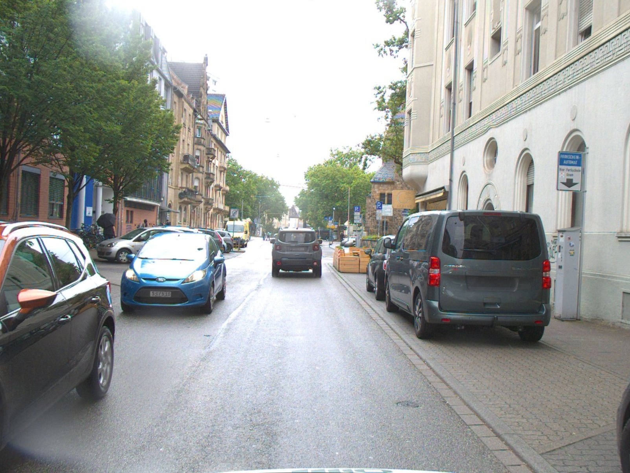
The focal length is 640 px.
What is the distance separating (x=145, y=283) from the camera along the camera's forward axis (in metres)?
11.3

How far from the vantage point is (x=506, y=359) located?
26.0ft

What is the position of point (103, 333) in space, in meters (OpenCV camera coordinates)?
(-1.88, 0.82, 5.64)

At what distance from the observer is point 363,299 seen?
1502 centimetres

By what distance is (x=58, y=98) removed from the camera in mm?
19750

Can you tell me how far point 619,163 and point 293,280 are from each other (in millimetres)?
11649

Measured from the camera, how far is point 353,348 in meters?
8.49

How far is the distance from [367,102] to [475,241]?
1474 inches

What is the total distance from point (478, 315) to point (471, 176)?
13599 mm

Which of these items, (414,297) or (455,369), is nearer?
(455,369)

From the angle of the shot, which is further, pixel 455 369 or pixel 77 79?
pixel 77 79

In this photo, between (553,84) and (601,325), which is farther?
(553,84)

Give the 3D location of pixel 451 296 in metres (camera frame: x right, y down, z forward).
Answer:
(1.93, 0.81, 9.04)

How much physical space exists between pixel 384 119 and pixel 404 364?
1582 inches

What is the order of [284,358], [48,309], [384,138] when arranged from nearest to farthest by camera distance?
[48,309] → [284,358] → [384,138]

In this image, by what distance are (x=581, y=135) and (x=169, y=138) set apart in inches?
1071

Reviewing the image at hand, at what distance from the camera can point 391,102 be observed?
158 feet

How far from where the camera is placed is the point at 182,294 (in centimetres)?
1138

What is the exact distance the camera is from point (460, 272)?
8.99 m

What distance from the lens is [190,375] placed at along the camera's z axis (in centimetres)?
685

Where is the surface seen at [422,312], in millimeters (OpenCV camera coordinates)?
(1560, 1050, 9261)

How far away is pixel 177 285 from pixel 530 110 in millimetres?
10317

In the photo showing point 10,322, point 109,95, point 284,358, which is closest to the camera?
point 10,322
